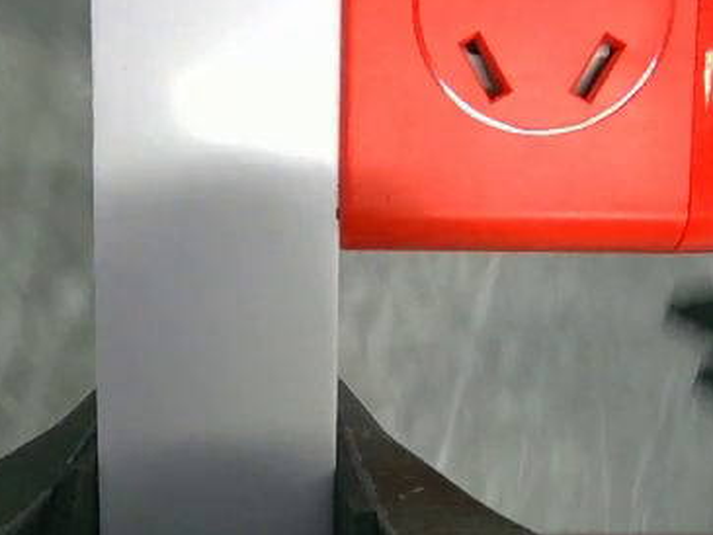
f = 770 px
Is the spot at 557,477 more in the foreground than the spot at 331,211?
No.
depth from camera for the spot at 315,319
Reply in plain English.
It's 9cm away.
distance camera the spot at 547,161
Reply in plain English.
The depth is 10cm.
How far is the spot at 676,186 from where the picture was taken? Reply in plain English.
Around 10cm.
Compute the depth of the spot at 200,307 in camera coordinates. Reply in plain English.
Looks like 9cm.
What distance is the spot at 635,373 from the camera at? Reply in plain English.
Depth: 62cm.
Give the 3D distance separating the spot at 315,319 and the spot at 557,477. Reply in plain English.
Somewhere around 51cm.
